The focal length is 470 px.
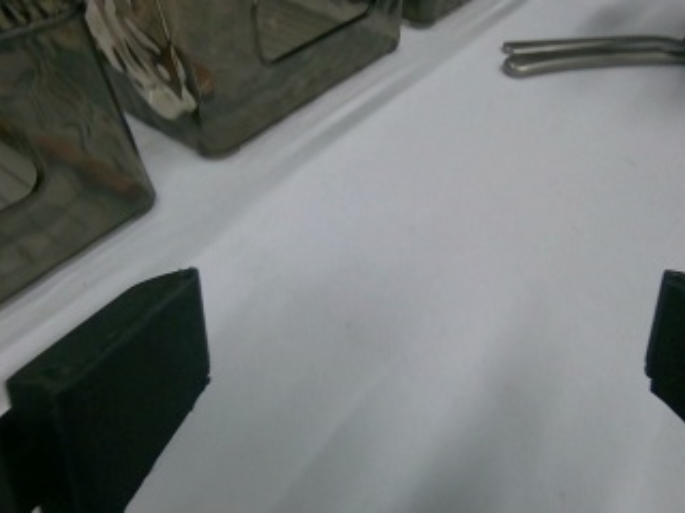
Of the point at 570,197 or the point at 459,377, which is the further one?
the point at 570,197

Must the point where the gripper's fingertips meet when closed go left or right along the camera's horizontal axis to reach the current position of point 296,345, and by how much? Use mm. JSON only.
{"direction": "left", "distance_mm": 35}

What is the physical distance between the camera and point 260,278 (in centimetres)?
17.2

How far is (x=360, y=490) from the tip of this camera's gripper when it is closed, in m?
0.06

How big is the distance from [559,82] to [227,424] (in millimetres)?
252

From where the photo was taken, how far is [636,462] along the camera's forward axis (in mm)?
127

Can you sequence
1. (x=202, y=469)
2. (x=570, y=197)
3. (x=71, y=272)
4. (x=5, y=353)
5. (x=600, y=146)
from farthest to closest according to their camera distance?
(x=600, y=146), (x=570, y=197), (x=71, y=272), (x=5, y=353), (x=202, y=469)

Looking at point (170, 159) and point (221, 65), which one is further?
point (170, 159)

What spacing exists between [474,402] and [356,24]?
0.640 ft

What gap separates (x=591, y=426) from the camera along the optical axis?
134 mm

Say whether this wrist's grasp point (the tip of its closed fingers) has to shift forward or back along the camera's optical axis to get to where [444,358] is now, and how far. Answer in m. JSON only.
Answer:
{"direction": "forward", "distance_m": 0.038}

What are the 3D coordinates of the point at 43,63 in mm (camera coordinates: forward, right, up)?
(140, -85, 55)

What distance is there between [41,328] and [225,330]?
0.194 ft

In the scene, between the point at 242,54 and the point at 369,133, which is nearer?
the point at 242,54

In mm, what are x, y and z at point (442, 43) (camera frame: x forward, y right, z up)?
(289, 63, 135)

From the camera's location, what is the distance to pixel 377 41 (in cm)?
26.3

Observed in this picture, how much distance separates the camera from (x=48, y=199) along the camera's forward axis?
16.0 centimetres

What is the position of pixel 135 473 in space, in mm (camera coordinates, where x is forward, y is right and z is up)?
(70, -30, -31)

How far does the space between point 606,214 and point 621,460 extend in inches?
4.16

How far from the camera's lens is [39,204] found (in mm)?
158

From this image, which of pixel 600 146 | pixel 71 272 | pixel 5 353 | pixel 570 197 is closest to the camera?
pixel 5 353

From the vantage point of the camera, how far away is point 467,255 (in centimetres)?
17.7

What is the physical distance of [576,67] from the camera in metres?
0.27

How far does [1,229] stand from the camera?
0.501ft

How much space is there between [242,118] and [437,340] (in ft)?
0.43

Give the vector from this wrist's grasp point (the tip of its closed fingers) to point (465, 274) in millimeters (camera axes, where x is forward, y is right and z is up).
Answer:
(60, 26, 1)

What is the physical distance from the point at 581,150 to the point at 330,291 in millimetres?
148
